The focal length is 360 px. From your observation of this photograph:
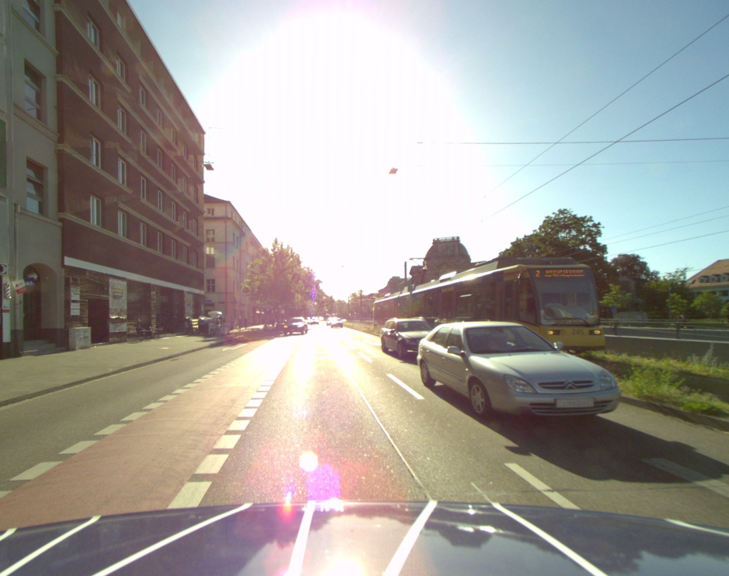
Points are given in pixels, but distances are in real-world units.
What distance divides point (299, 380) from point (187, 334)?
24.4 metres

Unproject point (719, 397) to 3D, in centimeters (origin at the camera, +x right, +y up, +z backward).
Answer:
(626, -202, -731)

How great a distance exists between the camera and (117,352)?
15.4 m

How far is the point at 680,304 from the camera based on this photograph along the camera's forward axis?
70771 mm

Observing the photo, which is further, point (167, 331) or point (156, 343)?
point (167, 331)

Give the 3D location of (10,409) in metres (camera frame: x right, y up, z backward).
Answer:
(-7.12, -2.42, -6.05)

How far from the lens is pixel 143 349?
16764mm

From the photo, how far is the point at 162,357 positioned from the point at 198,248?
70.8 feet

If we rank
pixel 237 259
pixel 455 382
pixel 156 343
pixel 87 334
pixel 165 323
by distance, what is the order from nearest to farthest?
pixel 455 382
pixel 87 334
pixel 156 343
pixel 165 323
pixel 237 259

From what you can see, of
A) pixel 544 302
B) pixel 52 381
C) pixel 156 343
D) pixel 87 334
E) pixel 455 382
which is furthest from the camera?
pixel 156 343

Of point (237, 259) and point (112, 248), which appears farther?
point (237, 259)

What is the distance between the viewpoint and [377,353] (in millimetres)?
16308

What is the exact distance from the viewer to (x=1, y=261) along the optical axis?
11346mm

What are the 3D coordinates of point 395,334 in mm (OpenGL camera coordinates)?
(1086, -1845, -14079)

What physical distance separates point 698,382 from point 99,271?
23071mm

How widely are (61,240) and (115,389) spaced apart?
10888 mm

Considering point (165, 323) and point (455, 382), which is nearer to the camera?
point (455, 382)

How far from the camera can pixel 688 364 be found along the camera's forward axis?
10610 millimetres

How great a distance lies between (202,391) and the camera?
26.2ft

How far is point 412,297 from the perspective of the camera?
23456 mm

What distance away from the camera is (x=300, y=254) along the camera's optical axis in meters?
63.8

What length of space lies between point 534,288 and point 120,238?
20.9 metres

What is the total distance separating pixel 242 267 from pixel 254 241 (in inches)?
594
